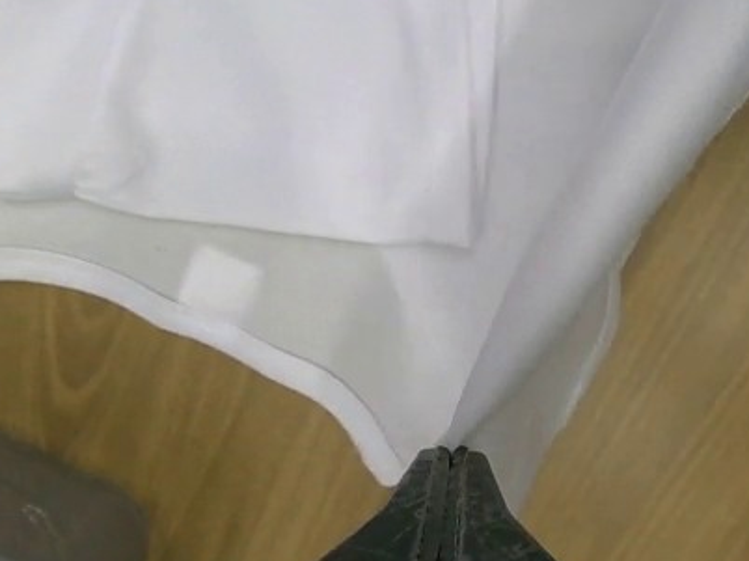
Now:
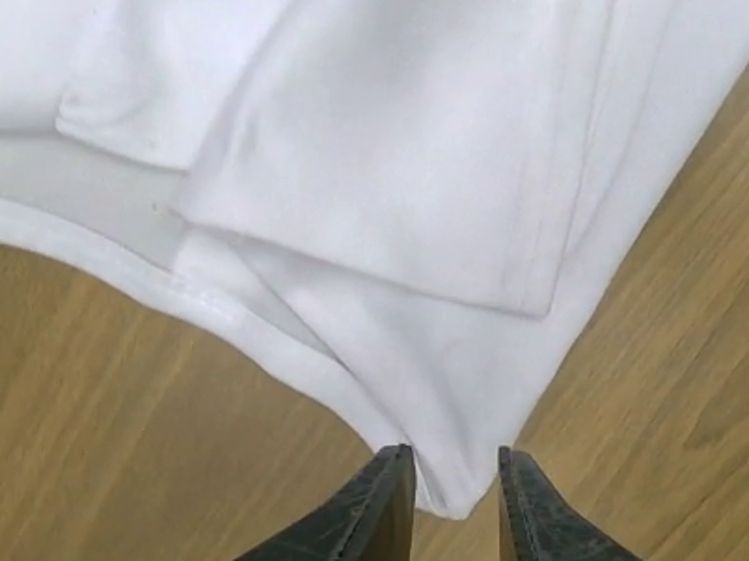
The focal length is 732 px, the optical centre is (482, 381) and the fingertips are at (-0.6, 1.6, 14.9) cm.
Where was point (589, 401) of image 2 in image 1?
[733, 463]
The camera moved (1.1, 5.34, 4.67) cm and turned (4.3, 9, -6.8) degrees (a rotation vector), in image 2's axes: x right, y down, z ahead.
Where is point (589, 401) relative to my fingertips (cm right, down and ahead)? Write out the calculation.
In image 1: (733, 463)
Lens distortion: small
Without the rotation = (733, 463) rotated by (-4.3, -9, 6.8) degrees = (598, 537)
Parallax in y = 537 - 401 = 136 px
Pixels from centre = 537 - 381 = 156 px
Depth = (focal length * move down - pixels from centre * move ahead) / parallax = (732 * 5.34 - 156 * 4.67) / 136 = (3908.88 - 728.52) / 136 = 3180.36 / 136 = 23.4 cm
Right of the camera = (x - centre x) * depth / focal length = (589 - 482) * 23.4 / 732 = 3.4 cm
Down from the camera = (y - centre y) * depth / focal length = (401 - 381) * 23.4 / 732 = 0.6 cm
Offset = (right, down, depth) - fingertips = (3.4, 0.6, 23.4) - (-0.6, 1.6, 14.9) = (4.0, -1.0, 8.5) cm
Would the fingertips close on that exact spot? no
